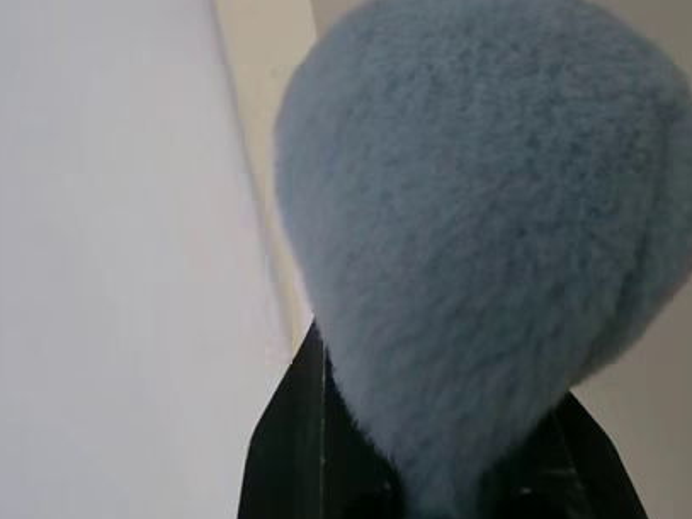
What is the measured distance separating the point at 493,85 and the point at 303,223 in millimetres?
21

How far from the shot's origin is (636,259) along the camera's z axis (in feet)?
0.199

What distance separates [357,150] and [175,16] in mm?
483

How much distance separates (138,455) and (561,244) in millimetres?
523

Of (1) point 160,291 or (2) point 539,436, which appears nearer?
(2) point 539,436

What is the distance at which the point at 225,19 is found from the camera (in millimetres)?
501

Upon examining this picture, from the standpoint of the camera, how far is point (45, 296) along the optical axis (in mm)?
481

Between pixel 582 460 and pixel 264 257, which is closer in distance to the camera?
pixel 582 460

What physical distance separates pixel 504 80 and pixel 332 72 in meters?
0.016

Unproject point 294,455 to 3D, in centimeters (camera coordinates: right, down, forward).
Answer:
(-0.5, 1.8, 6.2)

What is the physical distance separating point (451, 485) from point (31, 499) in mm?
525

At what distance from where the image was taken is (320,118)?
0.063m

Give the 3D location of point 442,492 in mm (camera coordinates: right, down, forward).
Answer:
(9, 21, 61)

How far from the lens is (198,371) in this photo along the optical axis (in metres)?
0.535

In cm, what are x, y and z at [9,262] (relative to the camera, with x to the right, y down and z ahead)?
(-23.7, 0.2, 46.9)

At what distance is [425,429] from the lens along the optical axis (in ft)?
0.197

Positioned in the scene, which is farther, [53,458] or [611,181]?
[53,458]

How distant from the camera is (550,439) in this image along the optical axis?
6.4cm

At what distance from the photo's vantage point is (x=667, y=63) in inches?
2.59

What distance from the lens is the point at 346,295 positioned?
6.1 centimetres
